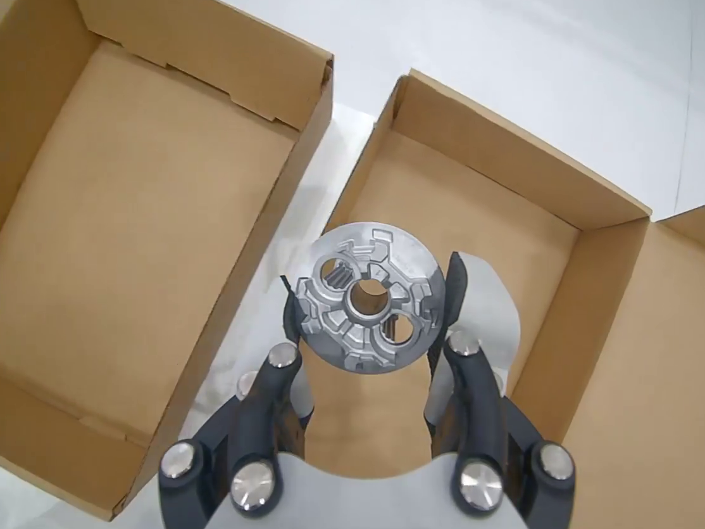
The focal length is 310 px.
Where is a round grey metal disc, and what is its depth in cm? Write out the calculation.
Pixel: (355, 339)
Opposite edges: (369, 222), (369, 372)
Apparent span = 372 - 222 = 150 px
Physical span: about 5.6 cm
Depth = focal length * physical span / apparent span = 310 * 5.6 / 150 = 11.6 cm
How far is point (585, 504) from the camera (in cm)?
22.3
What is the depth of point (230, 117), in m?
0.257
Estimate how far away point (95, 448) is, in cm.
20.8
